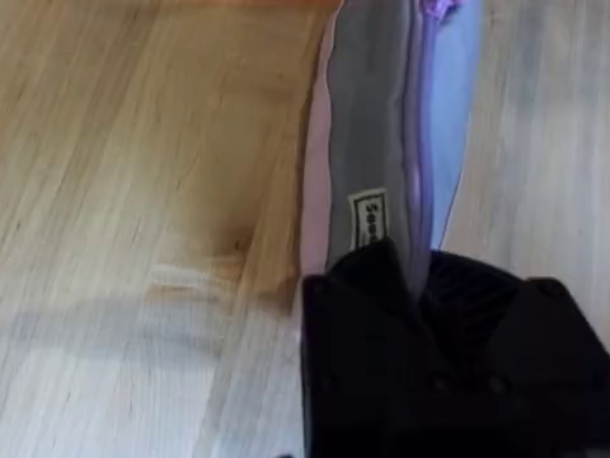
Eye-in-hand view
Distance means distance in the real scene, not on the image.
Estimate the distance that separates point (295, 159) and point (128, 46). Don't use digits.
Twelve centimetres
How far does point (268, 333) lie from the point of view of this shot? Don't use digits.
Twenty-five centimetres
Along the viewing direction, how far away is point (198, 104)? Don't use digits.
Twenty-seven centimetres
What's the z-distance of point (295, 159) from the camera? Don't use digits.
Twenty-eight centimetres
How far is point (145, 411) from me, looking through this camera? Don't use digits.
Twenty-three centimetres
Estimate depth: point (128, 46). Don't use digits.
Twenty-seven centimetres
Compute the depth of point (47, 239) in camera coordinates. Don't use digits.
Twenty-four centimetres
